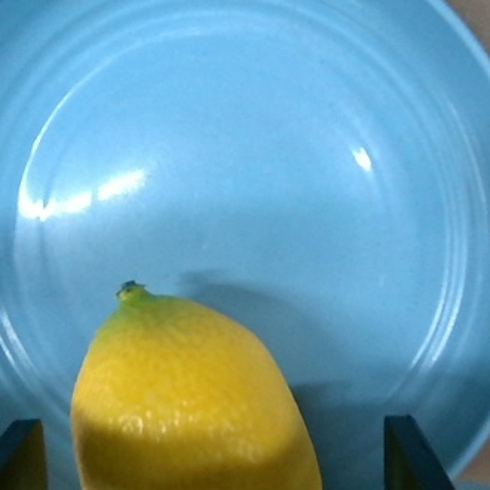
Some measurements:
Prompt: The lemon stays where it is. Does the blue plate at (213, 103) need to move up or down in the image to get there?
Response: Down

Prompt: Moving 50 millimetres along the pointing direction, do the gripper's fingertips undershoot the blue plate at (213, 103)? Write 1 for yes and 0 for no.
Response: 0

